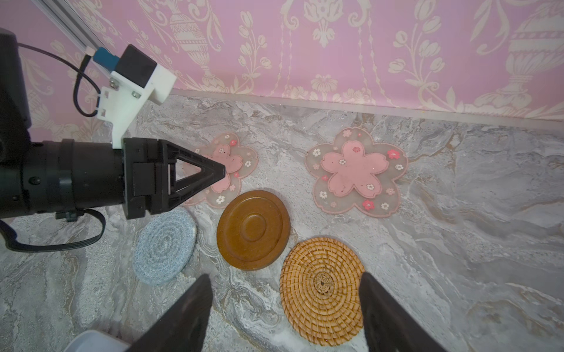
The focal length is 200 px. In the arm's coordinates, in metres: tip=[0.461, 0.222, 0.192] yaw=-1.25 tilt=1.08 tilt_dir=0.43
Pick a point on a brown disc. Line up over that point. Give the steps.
Brown disc: pixel (253, 226)
Where the gripper would land: (310, 303)
Offset right in the picture ~ -0.076 m
Offset up in the picture ~ 0.092 m
Picture right, in the arm's axes = (cos(yaw), sin(yaw)) = (cos(-1.25), sin(-1.25)) = (0.315, -0.949)
Picture up, in the arm's axes = (-sin(yaw), cos(yaw)) = (0.949, 0.315)
Move = offset right * picture right + offset up * picture up = -0.076 * (0.315, -0.949) + 0.092 * (0.949, 0.315) = (0.063, 0.101) m
Target = tip + move = (0.461, 0.222) + (0.063, 0.101) = (0.524, 0.323) m
Length of the move = sqrt(0.063**2 + 0.101**2) = 0.119 m
Lined up already (within 0.02 m)? 0.119 >= 0.02, so no
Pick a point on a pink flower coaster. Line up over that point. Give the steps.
Pink flower coaster: pixel (355, 166)
Where the gripper would land: (310, 303)
Offset right in the picture ~ 0.086 m
Offset up in the picture ~ 0.170 m
Picture right, in the arm's axes = (cos(yaw), sin(yaw)) = (cos(-1.25), sin(-1.25)) = (0.315, -0.949)
Picture up, in the arm's axes = (-sin(yaw), cos(yaw)) = (0.949, 0.315)
Move = offset right * picture right + offset up * picture up = 0.086 * (0.315, -0.949) + 0.170 * (0.949, 0.315) = (0.188, -0.028) m
Target = tip + move = (0.461, 0.222) + (0.188, -0.028) = (0.649, 0.194) m
Length of the move = sqrt(0.188**2 + (-0.028)**2) = 0.190 m
Lined up already (within 0.02 m)? 0.190 >= 0.02, so no
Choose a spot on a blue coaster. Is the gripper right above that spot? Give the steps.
Blue coaster: pixel (167, 238)
Where the gripper would land: (310, 303)
Offset right in the picture ~ -0.217 m
Offset up in the picture ~ 0.085 m
Picture right, in the arm's axes = (cos(yaw), sin(yaw)) = (cos(-1.25), sin(-1.25)) = (0.315, -0.949)
Picture up, in the arm's axes = (-sin(yaw), cos(yaw)) = (0.949, 0.315)
Move = offset right * picture right + offset up * picture up = -0.217 * (0.315, -0.949) + 0.085 * (0.949, 0.315) = (0.012, 0.233) m
Target = tip + move = (0.461, 0.222) + (0.012, 0.233) = (0.473, 0.455) m
Length of the move = sqrt(0.012**2 + 0.233**2) = 0.233 m
Lined up (within 0.02 m)? 0.233 >= 0.02, so no
